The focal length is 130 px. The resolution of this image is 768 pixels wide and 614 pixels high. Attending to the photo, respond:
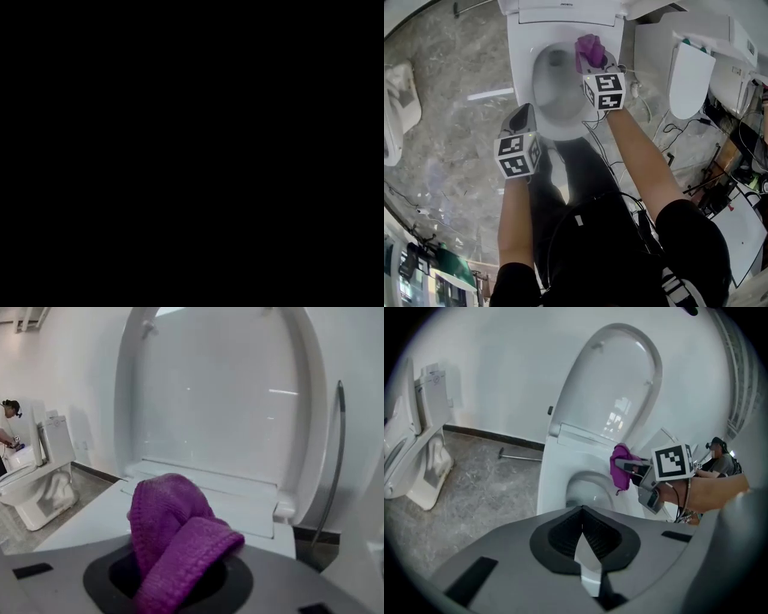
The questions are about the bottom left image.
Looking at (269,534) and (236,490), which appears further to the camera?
(236,490)

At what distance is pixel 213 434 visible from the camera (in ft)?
0.819

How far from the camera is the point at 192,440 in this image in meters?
0.267

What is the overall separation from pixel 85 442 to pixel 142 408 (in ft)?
4.142

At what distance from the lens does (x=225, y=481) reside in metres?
0.243

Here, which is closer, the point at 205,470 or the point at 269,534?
the point at 269,534

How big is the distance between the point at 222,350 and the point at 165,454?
24.6cm

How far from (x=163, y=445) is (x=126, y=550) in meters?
0.246

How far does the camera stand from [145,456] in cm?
31.4

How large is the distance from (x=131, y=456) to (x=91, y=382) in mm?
968

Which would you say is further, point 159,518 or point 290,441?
point 290,441

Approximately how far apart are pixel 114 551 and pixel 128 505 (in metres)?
0.190

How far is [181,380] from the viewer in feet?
0.793

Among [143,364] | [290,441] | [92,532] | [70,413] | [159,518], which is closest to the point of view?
[159,518]

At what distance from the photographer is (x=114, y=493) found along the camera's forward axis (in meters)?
0.253

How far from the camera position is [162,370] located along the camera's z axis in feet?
0.802

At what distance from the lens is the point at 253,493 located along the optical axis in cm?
21.8

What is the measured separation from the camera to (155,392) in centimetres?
26.2

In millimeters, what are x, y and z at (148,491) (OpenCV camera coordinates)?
(-31, 23, 88)

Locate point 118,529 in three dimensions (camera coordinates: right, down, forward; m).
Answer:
(-0.124, 0.121, 0.183)

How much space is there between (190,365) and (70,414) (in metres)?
1.582

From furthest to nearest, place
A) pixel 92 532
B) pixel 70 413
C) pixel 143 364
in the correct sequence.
1. pixel 70 413
2. pixel 143 364
3. pixel 92 532

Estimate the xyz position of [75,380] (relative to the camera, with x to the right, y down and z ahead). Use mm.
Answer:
(-1064, -782, 814)
